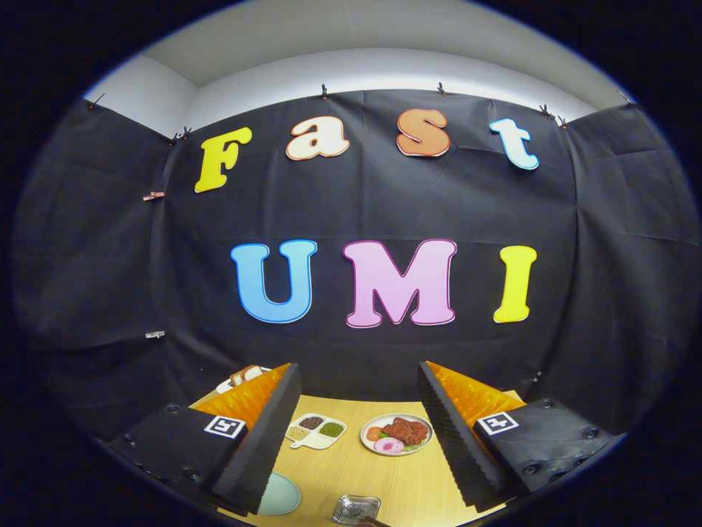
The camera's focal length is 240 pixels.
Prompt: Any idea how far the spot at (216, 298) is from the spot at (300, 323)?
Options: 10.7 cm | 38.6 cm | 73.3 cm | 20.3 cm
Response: 38.6 cm

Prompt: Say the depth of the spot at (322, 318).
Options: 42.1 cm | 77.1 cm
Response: 77.1 cm

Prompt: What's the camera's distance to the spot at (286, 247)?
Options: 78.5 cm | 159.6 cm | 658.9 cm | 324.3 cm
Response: 78.5 cm

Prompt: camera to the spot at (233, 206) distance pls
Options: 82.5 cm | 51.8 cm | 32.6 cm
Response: 82.5 cm

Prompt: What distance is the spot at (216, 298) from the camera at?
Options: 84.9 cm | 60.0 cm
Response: 84.9 cm

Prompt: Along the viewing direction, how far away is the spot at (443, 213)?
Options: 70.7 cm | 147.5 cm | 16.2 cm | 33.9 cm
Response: 70.7 cm

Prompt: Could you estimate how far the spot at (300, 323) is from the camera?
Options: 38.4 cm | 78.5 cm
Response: 78.5 cm

